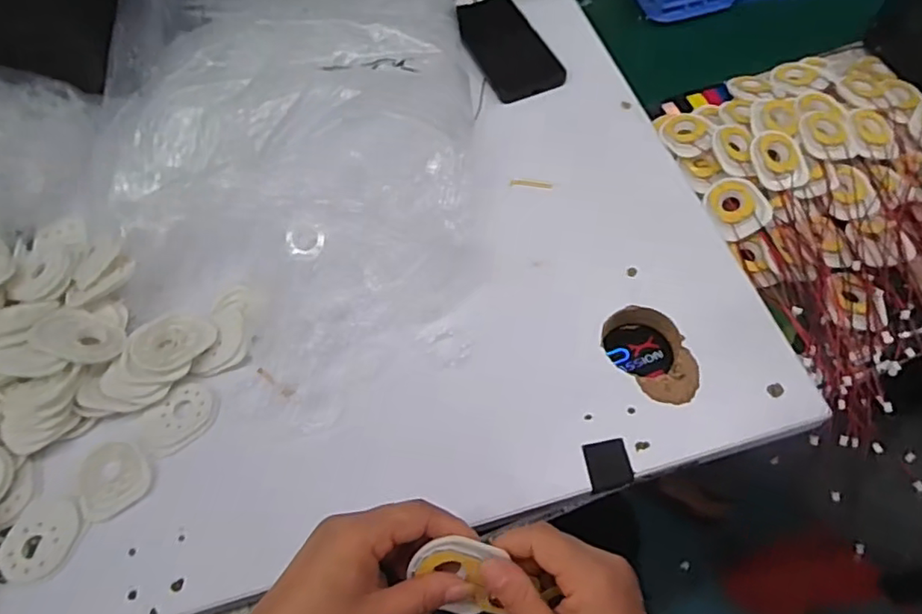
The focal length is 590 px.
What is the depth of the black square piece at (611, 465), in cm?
42.5
